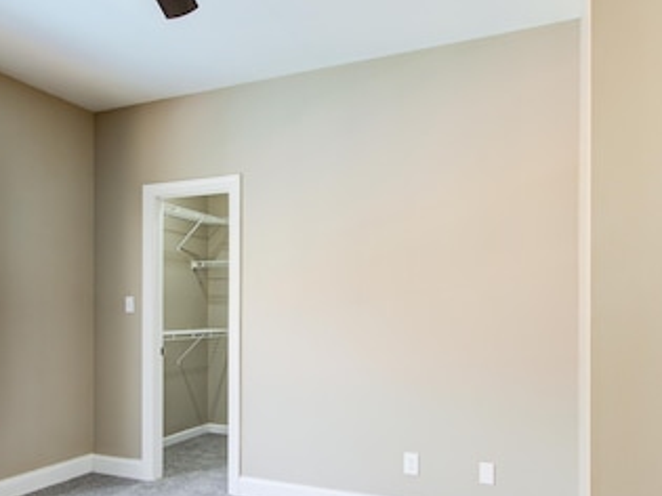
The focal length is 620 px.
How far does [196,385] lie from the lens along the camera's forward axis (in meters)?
5.79

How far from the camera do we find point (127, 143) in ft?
14.7

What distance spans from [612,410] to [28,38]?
3.29 meters

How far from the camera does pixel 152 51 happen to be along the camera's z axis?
3.55 meters

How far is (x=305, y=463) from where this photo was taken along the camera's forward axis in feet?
12.5

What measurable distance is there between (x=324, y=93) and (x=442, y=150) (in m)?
0.83

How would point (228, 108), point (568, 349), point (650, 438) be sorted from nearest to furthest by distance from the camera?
point (650, 438) → point (568, 349) → point (228, 108)

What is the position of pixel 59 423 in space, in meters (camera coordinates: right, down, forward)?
(-1.92, 1.24, 4.06)

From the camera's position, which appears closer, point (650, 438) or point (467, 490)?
point (650, 438)

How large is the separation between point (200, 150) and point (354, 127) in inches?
43.2

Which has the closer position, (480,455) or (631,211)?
(631,211)

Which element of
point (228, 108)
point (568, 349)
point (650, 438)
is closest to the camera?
point (650, 438)

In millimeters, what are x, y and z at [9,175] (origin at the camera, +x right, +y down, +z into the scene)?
(-2076, -471, 3768)

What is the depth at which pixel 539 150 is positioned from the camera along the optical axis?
3495 millimetres

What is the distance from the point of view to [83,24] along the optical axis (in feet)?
10.4

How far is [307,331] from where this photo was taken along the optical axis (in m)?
3.87

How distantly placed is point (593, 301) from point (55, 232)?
3.40m

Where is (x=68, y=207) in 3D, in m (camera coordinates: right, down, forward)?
(-1.90, -0.30, 4.26)

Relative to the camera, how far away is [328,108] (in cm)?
393

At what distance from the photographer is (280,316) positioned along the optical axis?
3.95 m

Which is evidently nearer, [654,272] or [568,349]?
[654,272]

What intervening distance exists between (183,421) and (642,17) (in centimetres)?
472

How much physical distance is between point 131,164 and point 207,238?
5.79ft
